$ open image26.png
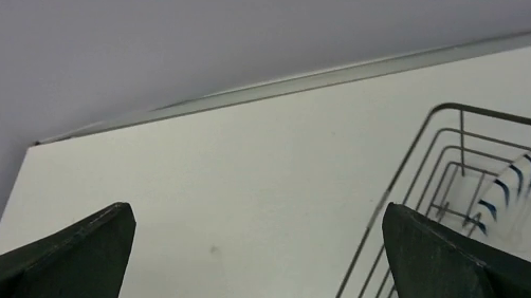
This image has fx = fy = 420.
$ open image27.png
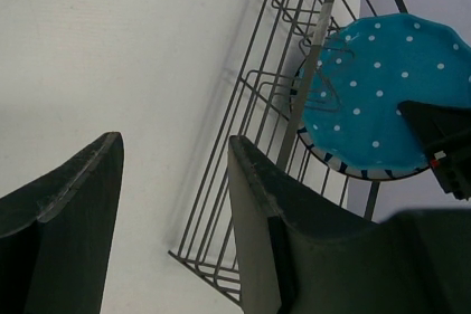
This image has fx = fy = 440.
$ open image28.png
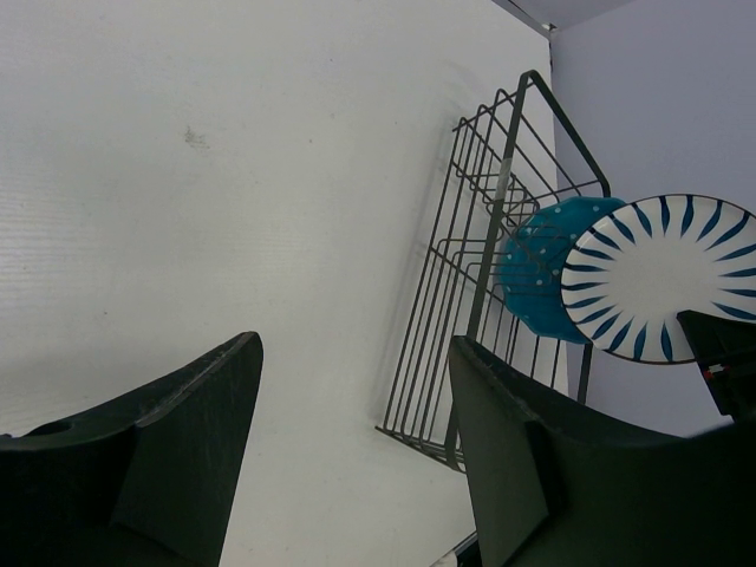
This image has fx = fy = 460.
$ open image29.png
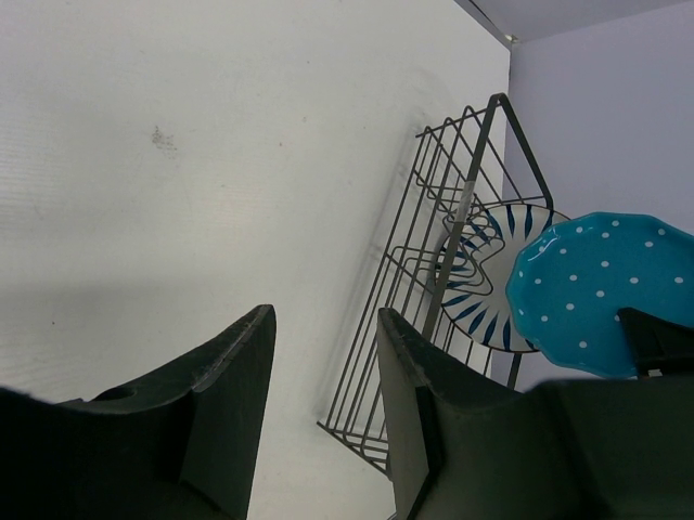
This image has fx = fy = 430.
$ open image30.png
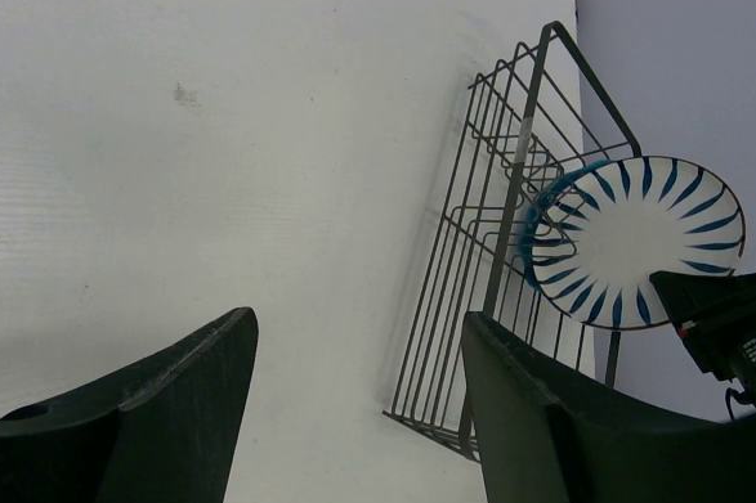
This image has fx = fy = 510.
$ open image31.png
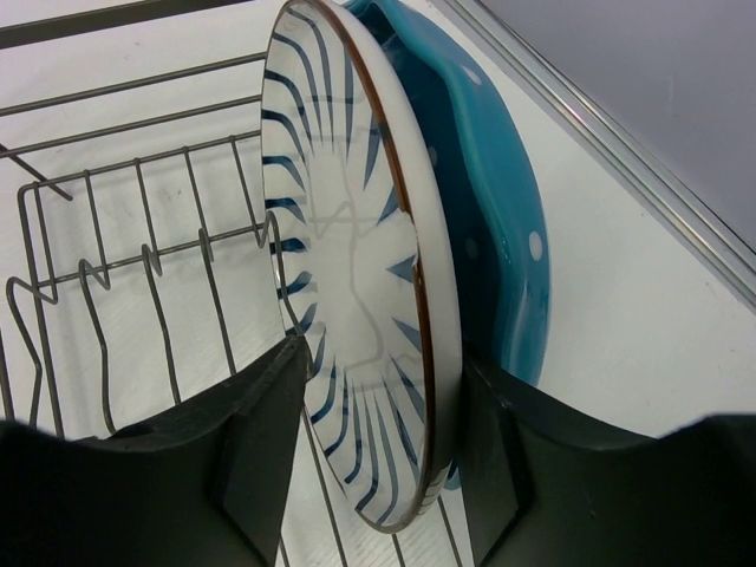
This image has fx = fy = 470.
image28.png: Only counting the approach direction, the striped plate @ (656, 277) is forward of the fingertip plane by 0.211 metres.
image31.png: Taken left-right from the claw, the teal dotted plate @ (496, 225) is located 0.030 metres to the right.
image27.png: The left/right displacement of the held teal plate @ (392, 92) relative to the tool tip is 0.233 metres to the right.
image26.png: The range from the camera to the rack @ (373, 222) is 0.522 metres.
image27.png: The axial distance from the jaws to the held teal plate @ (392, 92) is 0.238 metres.
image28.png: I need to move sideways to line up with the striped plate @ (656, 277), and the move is 0.278 metres to the right.
